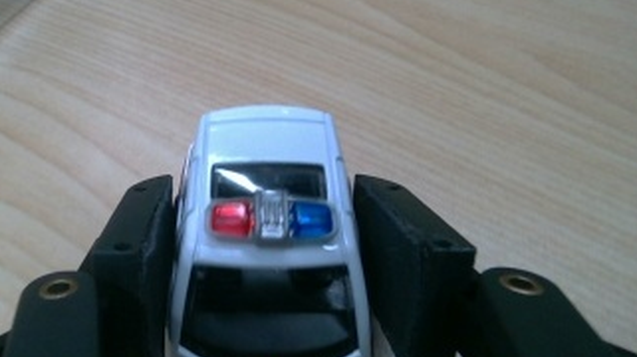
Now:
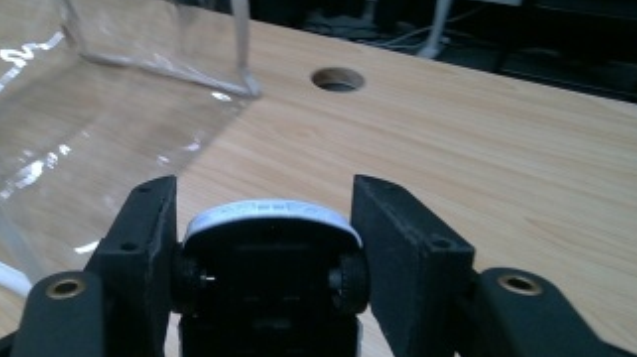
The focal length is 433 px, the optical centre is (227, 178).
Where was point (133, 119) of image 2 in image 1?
out of view
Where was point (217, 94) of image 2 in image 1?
out of view
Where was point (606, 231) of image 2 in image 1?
out of view
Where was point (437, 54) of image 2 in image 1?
out of view
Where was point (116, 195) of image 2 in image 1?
out of view
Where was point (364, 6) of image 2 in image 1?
out of view
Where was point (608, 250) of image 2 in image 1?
out of view
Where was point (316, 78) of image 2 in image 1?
out of view
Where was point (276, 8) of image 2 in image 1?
out of view
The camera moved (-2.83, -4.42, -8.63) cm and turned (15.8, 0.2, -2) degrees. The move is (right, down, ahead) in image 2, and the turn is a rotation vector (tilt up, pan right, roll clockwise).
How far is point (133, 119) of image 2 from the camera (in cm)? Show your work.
In image 1: out of view, so can't triangulate
Depth ≈ 35.5 cm
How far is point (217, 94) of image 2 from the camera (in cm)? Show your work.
In image 1: out of view, so can't triangulate
Depth ≈ 38.0 cm
